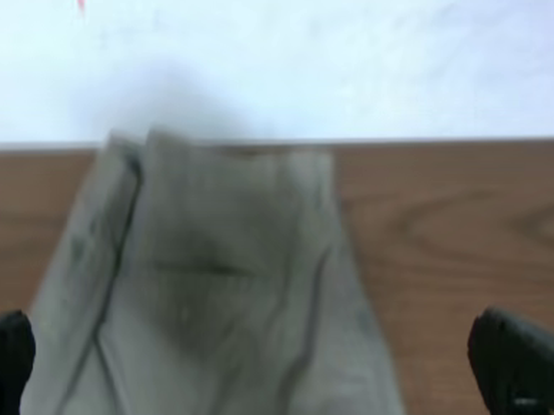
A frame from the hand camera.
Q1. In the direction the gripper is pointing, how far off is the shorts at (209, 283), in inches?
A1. 7.7 inches

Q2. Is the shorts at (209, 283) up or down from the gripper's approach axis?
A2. down

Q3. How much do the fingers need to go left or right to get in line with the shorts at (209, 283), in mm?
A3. 32 millimetres left

